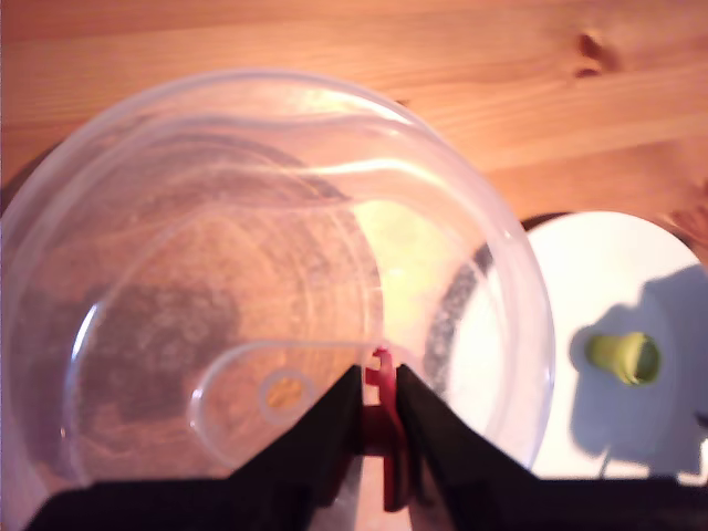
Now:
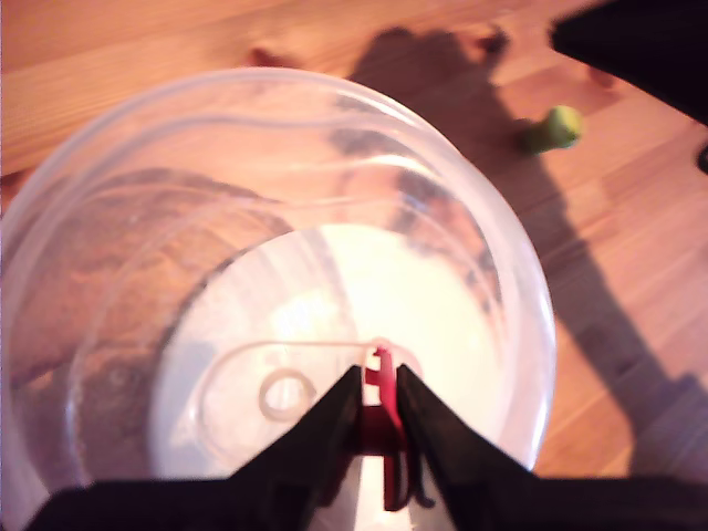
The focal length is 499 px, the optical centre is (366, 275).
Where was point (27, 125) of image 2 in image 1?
[393, 68]
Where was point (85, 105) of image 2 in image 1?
[439, 60]
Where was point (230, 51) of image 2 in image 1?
[561, 34]
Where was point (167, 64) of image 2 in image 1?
[509, 36]
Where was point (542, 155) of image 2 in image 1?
out of view
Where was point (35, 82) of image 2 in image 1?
[407, 31]
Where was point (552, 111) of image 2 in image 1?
out of view
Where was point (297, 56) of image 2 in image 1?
[615, 50]
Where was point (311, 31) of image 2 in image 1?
[633, 28]
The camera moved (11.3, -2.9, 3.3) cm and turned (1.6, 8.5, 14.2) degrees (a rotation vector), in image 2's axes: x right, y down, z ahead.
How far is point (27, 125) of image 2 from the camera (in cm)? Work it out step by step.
Same point in image 1: (393, 68)
Lens distortion: small
With the camera's turn undone = (393, 68) rotated by (-1.6, -8.5, -14.2) degrees = (270, 91)
Parallax in x = 270 - 27 = 243 px
Pixels from centre = 270 - 366 = -96 px
Depth = (focal length × move right - pixels from centre × move ahead) / parallax = (499 × 11.3 - (-96) × 3.3) / 243 = (5638.7 - (-316.8)) / 243 = 5955.5 / 243 = 24.5 cm
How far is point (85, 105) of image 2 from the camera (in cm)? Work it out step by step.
Same point in image 1: (439, 60)
Lens distortion: small
With the camera's turn undone = (439, 60) rotated by (-1.6, -8.5, -14.2) degrees = (312, 75)
Parallax in x = 312 - 85 = 227 px
Pixels from centre = 312 - 366 = -54 px
Depth = (focal length × move right - pixels from centre × move ahead) / parallax = (499 × 11.3 - (-54) × 3.3) / 227 = (5638.7 - (-178.2)) / 227 = 5816.9 / 227 = 25.6 cm
